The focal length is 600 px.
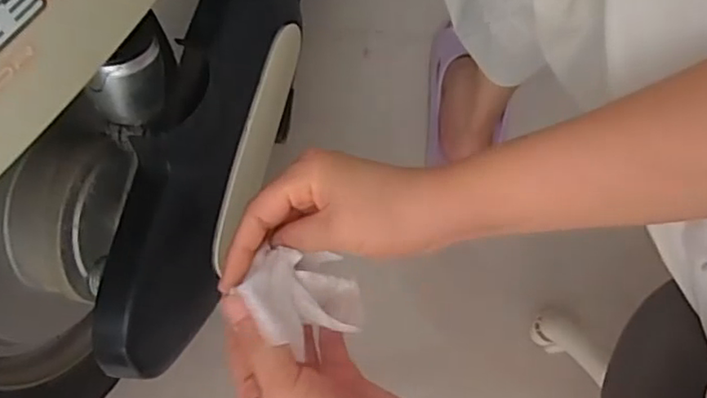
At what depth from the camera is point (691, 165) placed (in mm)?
297

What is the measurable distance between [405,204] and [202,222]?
0.150 metres

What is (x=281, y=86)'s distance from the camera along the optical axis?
0.474 metres

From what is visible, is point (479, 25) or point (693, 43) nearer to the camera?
point (693, 43)

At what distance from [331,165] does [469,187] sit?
0.074 meters

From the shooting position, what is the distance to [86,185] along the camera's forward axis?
1.333 ft

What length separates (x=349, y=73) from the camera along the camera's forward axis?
2.533ft

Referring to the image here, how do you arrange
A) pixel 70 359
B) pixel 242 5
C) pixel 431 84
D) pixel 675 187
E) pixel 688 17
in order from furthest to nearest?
pixel 431 84 > pixel 242 5 > pixel 70 359 > pixel 688 17 > pixel 675 187

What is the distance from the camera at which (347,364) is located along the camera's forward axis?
1.141 ft

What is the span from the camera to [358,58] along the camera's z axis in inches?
30.73

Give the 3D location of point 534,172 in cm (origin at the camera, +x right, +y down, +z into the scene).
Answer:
(9.3, -1.4, 30.8)

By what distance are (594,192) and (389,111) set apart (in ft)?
1.585

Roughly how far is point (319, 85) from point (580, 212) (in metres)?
0.494

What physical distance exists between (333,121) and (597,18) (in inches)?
15.10

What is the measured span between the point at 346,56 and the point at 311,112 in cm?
9.5

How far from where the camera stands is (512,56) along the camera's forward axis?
0.525 metres

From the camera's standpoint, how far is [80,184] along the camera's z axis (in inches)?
15.85

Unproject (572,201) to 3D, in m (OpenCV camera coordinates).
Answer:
(0.113, 0.001, 0.309)

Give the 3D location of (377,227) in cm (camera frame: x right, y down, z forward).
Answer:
(1.3, 1.5, 31.8)

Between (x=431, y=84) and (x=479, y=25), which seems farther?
(x=431, y=84)

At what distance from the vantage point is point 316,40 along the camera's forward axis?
0.772 metres

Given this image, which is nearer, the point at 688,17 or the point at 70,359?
the point at 688,17

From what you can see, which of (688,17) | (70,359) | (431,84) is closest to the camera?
(688,17)
